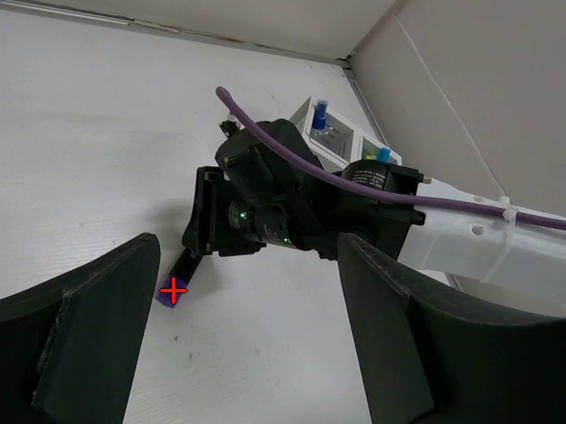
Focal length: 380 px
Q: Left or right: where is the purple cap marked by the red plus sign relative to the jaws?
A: Left.
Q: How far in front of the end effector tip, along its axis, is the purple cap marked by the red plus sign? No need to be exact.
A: About 4 inches.
